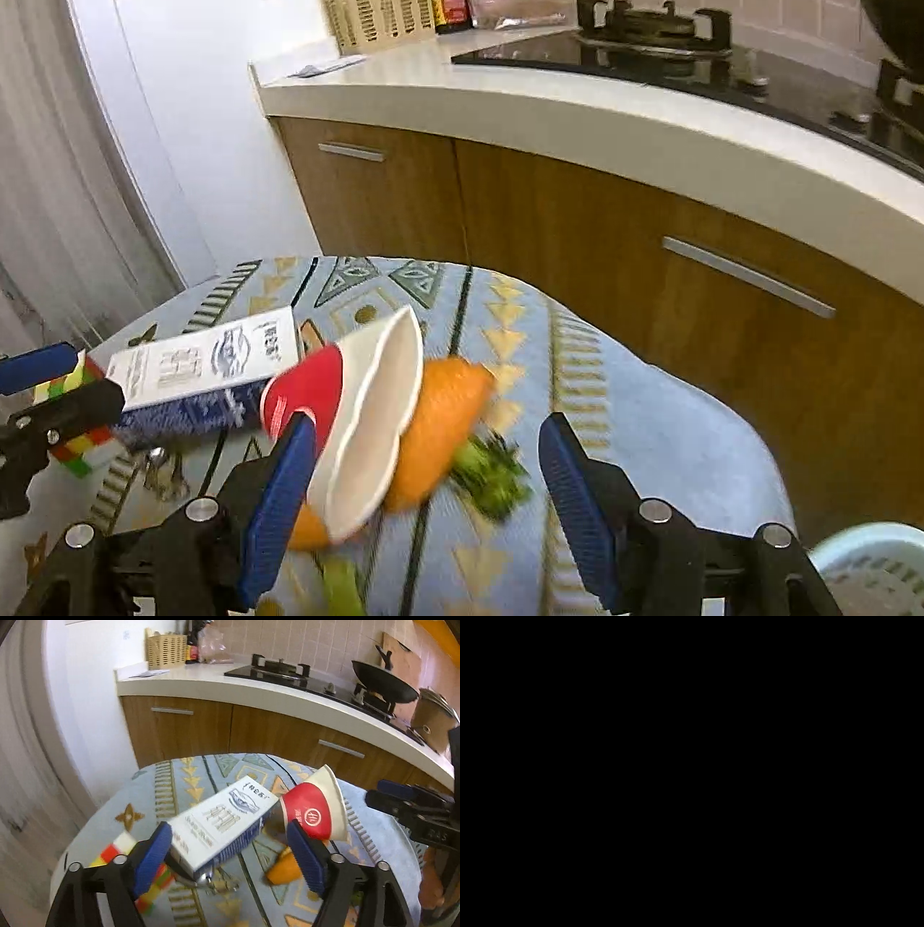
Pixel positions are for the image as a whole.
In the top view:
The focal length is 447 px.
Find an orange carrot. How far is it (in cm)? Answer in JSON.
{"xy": [440, 431], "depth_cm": 18.6}
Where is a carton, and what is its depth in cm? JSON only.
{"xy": [201, 374], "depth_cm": 22.4}
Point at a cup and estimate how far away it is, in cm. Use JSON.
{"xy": [360, 410], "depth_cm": 16.4}
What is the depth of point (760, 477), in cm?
17.1
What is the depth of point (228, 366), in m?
0.23
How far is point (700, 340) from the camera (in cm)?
33.3
